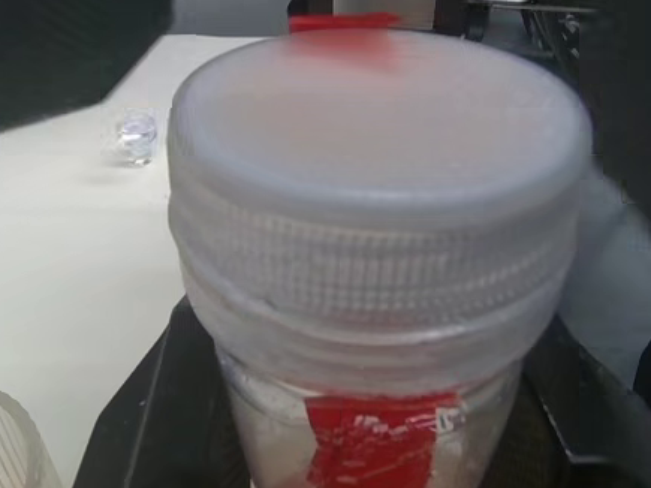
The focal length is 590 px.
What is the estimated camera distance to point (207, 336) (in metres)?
0.067

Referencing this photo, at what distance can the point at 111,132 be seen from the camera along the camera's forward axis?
0.472m

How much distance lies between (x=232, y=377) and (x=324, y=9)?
7.8cm

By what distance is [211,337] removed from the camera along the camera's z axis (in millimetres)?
66

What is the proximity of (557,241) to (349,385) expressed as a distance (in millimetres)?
23

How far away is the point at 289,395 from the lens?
5.7 cm

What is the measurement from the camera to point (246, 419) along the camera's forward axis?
62mm

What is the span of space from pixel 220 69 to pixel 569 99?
3.6 centimetres

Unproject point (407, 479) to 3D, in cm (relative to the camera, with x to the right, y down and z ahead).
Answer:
(0.8, 2.3, 6.0)

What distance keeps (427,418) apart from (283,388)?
0.045 ft

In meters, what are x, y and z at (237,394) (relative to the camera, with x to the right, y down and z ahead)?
(-0.009, 0.015, 0.061)

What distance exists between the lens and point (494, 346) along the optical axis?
5.5 cm

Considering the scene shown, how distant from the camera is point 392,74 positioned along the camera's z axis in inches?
2.46

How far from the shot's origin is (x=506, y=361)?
0.057 meters

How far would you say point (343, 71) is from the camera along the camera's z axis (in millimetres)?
63

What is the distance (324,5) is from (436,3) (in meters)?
0.021

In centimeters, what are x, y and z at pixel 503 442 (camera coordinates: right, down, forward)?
(1.9, 2.2, 6.6)
